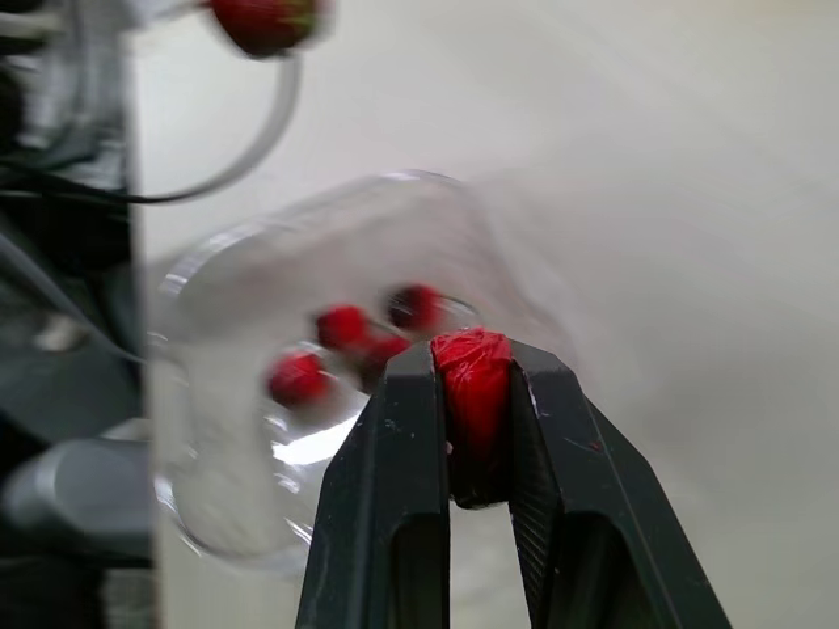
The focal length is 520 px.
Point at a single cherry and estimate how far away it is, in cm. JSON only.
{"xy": [475, 395], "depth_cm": 7.7}
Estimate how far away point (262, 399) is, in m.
0.291
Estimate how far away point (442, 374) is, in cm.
8.0
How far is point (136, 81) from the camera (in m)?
0.535
